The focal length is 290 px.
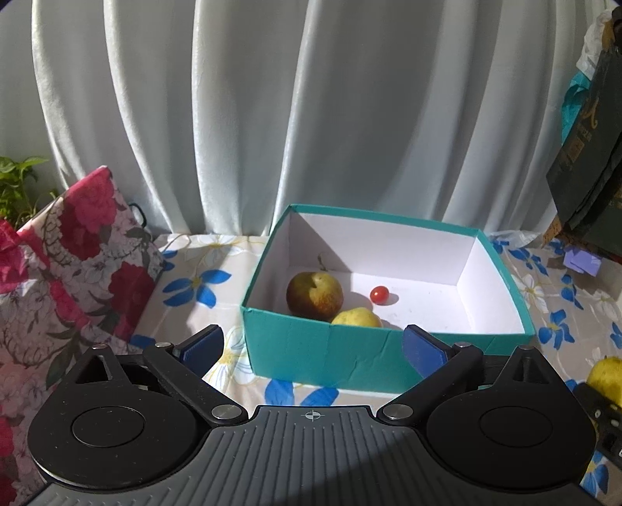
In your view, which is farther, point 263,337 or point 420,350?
point 263,337

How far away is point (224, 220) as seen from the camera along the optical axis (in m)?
0.502

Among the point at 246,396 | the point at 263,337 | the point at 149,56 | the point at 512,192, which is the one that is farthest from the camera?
the point at 512,192

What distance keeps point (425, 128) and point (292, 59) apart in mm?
253

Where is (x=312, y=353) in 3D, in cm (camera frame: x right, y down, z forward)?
(0.1, 8.7, 25.5)

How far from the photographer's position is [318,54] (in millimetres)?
331

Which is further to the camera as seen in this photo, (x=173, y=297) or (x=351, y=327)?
(x=173, y=297)

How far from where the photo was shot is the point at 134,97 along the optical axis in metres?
0.332

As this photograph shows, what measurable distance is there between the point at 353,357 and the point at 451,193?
42.8cm

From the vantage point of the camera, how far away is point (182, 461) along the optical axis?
4.3 centimetres

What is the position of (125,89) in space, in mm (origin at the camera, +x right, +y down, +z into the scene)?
(-278, -251, 314)

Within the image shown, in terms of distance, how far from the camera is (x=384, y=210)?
1.797ft

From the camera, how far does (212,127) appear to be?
385mm

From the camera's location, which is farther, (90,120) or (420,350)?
(90,120)

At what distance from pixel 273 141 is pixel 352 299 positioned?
267mm

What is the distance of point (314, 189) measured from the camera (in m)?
0.486

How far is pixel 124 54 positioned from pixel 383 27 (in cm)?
38.6

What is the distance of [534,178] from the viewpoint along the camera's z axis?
48.6cm

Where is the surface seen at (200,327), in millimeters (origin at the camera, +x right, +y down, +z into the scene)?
(-143, 91, 350)

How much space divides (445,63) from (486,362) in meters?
0.486

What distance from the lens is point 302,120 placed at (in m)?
0.394

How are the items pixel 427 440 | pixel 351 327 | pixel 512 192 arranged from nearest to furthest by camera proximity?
pixel 427 440
pixel 351 327
pixel 512 192

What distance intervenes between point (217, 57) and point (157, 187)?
239 millimetres
